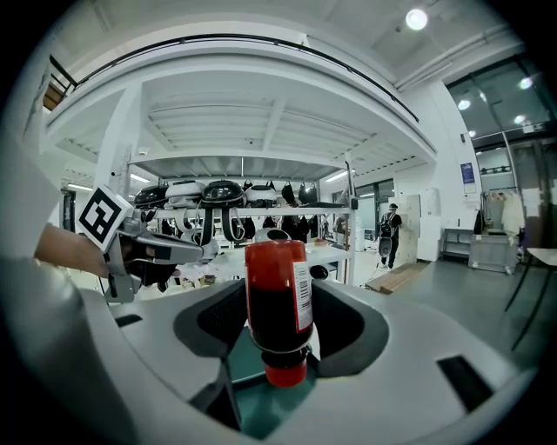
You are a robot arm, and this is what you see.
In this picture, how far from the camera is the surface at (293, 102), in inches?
58 in
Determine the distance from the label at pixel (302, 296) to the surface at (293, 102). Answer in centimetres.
217 cm
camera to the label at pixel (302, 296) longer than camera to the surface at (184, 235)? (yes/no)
no
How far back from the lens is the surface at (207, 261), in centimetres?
93 cm
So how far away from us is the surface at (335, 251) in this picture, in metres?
1.26 m
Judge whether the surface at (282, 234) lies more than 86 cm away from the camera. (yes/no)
yes
